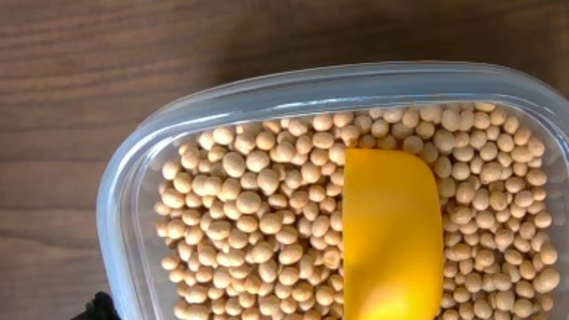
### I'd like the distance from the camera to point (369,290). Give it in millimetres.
147 mm

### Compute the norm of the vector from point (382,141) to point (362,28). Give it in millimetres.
68 mm

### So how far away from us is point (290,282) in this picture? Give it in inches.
6.6 in

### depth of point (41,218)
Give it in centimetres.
25.2 cm

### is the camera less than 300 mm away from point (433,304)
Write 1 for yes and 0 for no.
1

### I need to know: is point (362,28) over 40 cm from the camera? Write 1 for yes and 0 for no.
0

